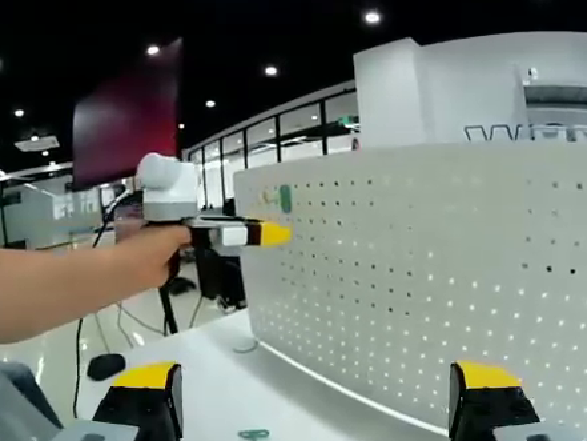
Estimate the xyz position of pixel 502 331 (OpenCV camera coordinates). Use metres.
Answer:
(0.210, 0.110, 0.210)

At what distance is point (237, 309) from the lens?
8.245 ft

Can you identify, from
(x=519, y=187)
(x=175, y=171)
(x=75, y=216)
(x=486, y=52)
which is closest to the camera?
(x=519, y=187)

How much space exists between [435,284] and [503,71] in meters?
2.746

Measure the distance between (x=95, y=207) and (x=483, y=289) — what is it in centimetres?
540.7

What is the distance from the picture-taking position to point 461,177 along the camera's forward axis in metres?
0.236

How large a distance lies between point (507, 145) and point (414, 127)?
2.465m

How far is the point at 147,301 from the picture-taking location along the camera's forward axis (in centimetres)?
292.8

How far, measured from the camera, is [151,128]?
65.7 cm

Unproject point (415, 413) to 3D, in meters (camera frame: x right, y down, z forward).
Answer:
(0.165, 0.267, 0.295)

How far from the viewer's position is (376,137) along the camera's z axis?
266.7cm

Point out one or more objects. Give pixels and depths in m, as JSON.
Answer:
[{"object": "hook assembly", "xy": [284, 199], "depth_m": 0.440}, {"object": "mounting plate", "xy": [485, 293], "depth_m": 0.226}]

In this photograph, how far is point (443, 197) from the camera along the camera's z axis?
252 mm

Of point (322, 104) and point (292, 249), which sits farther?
point (322, 104)

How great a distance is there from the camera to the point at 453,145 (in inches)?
9.33

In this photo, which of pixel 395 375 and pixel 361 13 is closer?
pixel 395 375

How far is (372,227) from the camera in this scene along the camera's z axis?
325mm

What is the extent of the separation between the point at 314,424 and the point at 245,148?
5.042m
